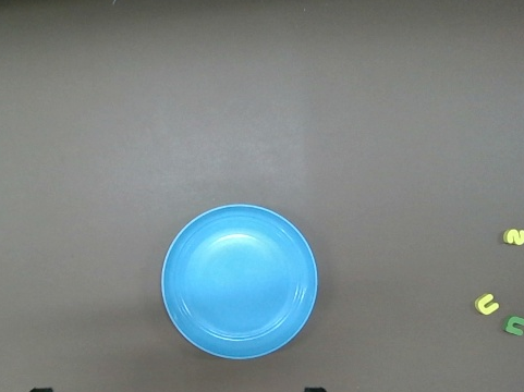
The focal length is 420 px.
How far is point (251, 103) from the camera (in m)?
0.546
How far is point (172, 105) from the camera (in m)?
0.546
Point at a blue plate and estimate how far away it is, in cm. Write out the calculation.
Pixel: (239, 268)
Edge pixels: (185, 227), (294, 335)
Size in the image = sqrt((294 - 185)**2 + (335 - 227)**2) = 153 px
Actual size ~ 19.5 cm
Distance from the camera = focal length * actual size / size in the image = 420 * 19.5 / 153 = 53.5 cm
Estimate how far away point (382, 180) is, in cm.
55.1
